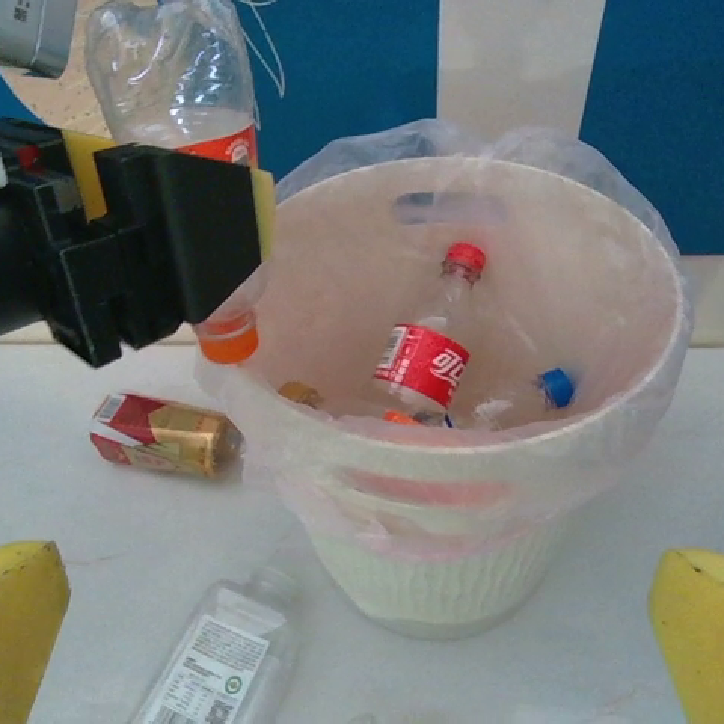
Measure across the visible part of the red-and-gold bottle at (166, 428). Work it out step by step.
True size ≈ 7.1 cm
Endpoints: (159, 471), (172, 402)
Apparent size = sqrt((172 - 159)^2 + (471 - 402)^2) = 70 px
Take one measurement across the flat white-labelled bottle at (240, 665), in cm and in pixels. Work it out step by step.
True size ≈ 9.0 cm
Endpoints: (185, 634), (286, 691)
Apparent size = sqrt((286 - 185)^2 + (691 - 634)^2) = 116 px
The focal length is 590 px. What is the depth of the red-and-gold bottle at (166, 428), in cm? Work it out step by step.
Distance from the camera = focal length * true size / apparent size = 590 * 7.1 / 70 = 59.8 cm
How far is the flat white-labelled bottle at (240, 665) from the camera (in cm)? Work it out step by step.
Distance from the camera = focal length * true size / apparent size = 590 * 9.0 / 116 = 45.8 cm
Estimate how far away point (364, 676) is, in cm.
47.1
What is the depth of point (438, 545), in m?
0.316
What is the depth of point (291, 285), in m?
0.437
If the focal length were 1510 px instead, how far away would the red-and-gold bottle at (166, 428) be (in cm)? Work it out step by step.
Distance from the camera = focal length * true size / apparent size = 1510 * 7.1 / 70 = 153.2 cm
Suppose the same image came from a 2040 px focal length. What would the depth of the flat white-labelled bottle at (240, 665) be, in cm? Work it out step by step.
Distance from the camera = focal length * true size / apparent size = 2040 * 9.0 / 116 = 158.3 cm
